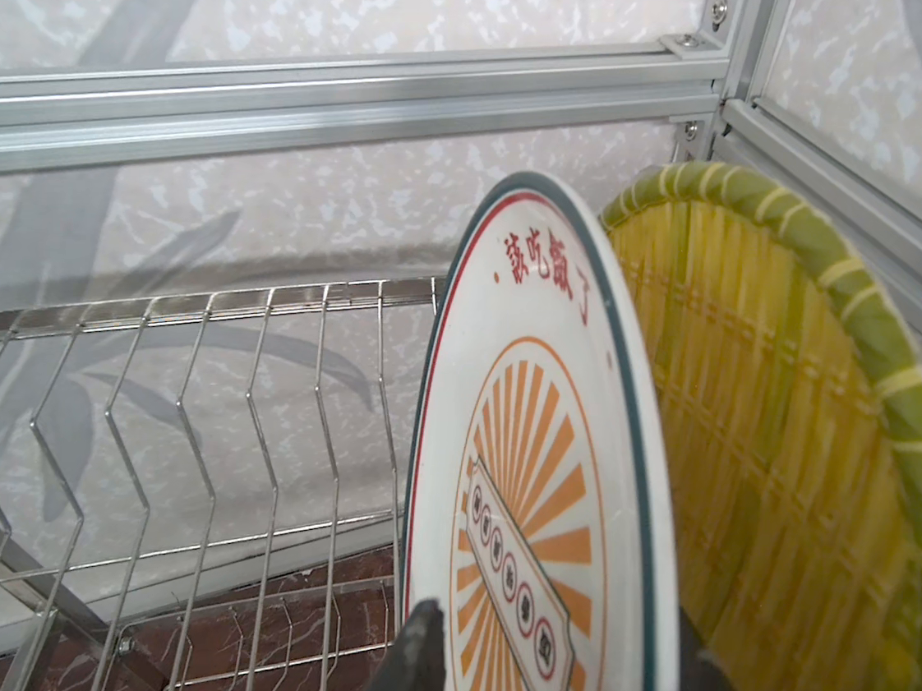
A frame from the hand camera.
In a list sorted by decreasing x-coordinate, would an object exactly at the image centre come before or after the dish rack at <135, 465>? before
Does a rightward nudge carry the dish rack at <135, 465> toward the centre or away from the centre of the image? toward the centre
